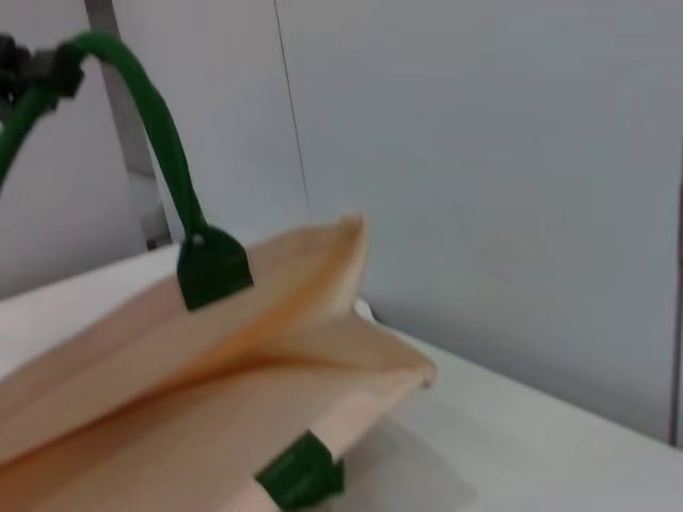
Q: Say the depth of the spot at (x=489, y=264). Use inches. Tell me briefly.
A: The camera is separated from the spot at (x=489, y=264) by 21.0 in.
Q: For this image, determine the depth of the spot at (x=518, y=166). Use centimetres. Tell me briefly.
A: Relative to the camera, the spot at (x=518, y=166) sits at a depth of 47.2 cm.
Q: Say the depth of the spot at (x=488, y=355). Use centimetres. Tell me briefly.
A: Looking through the camera, the spot at (x=488, y=355) is about 57.0 cm away.
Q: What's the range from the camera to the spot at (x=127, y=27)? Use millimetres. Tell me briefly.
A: The spot at (x=127, y=27) lies at roughly 902 mm from the camera.
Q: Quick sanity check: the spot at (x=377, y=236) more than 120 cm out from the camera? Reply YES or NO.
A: NO
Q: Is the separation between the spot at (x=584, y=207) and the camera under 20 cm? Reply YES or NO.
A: NO
